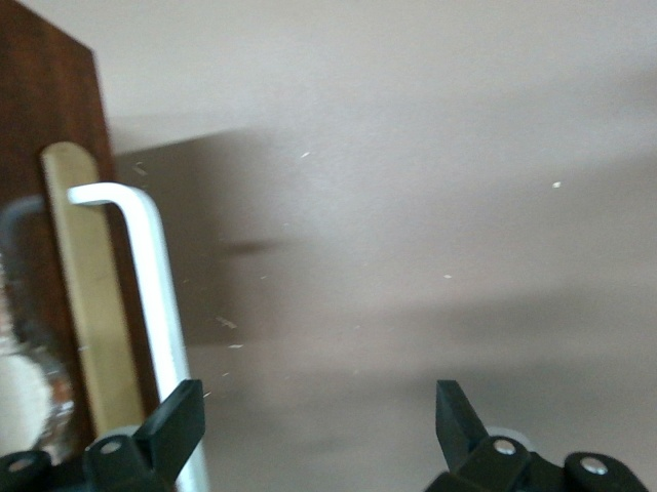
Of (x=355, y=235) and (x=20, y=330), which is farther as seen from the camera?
(x=355, y=235)

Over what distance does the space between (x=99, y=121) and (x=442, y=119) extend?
226mm

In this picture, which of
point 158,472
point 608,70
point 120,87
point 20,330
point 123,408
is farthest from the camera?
point 120,87

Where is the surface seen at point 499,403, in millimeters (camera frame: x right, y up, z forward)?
(130, -119, 306)

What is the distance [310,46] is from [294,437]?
0.314 m

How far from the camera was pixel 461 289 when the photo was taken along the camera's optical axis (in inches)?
11.96

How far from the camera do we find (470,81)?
293 mm

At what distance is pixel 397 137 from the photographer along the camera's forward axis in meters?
0.302

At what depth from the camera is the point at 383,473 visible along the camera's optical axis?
321 mm

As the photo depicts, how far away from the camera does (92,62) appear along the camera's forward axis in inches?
7.78

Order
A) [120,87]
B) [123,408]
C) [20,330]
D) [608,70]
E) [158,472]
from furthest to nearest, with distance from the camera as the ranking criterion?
1. [120,87]
2. [608,70]
3. [123,408]
4. [20,330]
5. [158,472]

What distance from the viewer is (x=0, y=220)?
0.474 ft

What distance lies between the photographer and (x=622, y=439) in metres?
0.296

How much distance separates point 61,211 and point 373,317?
0.220 m

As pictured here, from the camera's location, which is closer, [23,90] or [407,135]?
[23,90]

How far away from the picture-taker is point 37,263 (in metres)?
0.155

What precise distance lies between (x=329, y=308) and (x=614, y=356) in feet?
0.709

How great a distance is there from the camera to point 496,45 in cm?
28.9

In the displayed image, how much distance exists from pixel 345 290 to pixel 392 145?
0.118 meters

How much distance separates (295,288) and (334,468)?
0.153 metres

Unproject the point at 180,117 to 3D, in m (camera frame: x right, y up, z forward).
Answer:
(-0.123, 0.109, 0.323)

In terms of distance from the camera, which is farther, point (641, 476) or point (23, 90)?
point (641, 476)

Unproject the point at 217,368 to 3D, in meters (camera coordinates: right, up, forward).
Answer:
(-0.096, -0.099, 0.333)
